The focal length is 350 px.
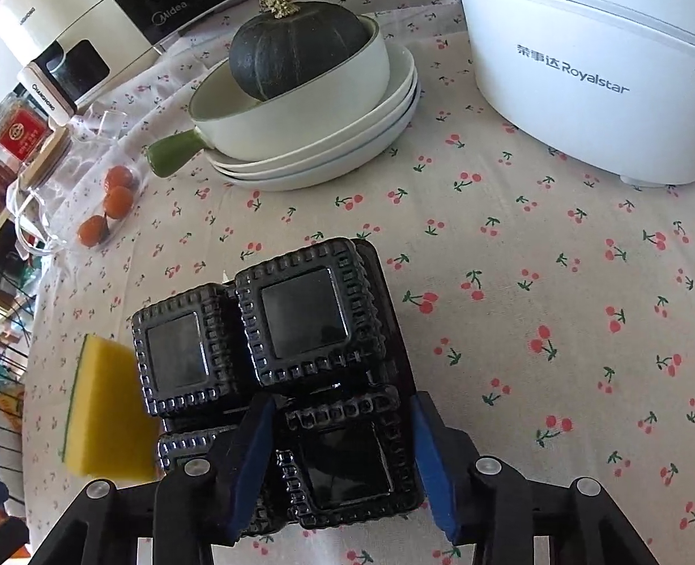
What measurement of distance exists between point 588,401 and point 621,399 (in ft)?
0.060

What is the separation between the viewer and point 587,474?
0.108m

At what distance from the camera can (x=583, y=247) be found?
0.525ft

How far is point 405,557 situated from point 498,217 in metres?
0.181

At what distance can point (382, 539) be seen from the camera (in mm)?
123

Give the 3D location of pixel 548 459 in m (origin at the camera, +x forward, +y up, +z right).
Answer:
(0.118, -0.074, 0.087)

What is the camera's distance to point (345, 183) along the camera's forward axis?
23.1 centimetres

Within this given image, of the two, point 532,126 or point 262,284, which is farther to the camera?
point 532,126

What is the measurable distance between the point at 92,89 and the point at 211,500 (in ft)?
1.739

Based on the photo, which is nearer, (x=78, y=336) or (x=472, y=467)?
(x=472, y=467)

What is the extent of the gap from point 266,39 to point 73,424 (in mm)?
259

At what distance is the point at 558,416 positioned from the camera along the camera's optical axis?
12.6cm

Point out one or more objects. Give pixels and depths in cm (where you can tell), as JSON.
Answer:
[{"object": "white Royalstar cooker", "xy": [608, 44]}, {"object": "cherry-print tablecloth", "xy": [568, 310], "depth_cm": 14.7}, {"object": "black plastic snack tray", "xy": [285, 361], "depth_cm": 11.3}, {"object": "dark squash", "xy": [302, 55], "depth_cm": 18.1}]

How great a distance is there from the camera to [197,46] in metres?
0.301

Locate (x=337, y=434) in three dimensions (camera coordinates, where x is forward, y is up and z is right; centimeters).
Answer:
(10.8, -5.0, -0.3)

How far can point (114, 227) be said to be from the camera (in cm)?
33.0

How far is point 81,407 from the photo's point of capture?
14.7cm

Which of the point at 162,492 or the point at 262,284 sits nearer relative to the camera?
the point at 162,492
